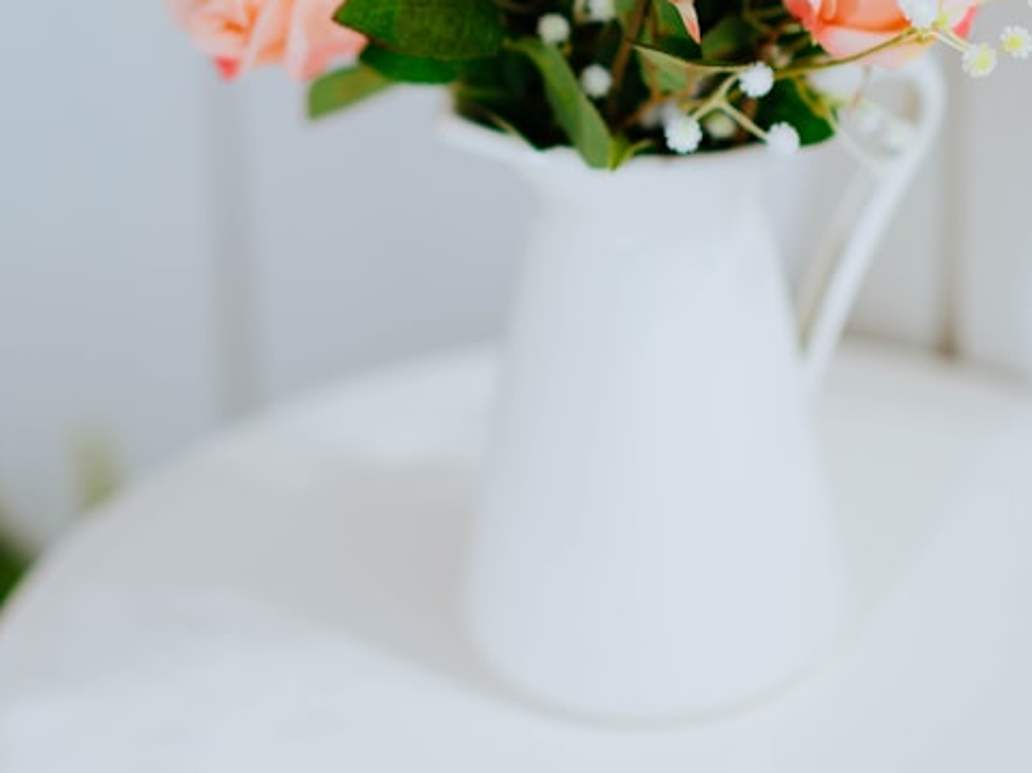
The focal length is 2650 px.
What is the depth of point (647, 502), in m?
0.827
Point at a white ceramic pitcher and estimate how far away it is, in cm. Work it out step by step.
Pixel: (671, 425)
Edges: (600, 714), (735, 155)
Size in pixels = √((735 - 600)² + (714 - 155)²) = 575 px
Actual size ≈ 18.1 cm
Depth = focal length · actual size / size in pixels = 2650 · 18.1 / 575 = 83.4 cm
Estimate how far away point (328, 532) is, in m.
0.969
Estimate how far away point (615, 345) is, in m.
0.826
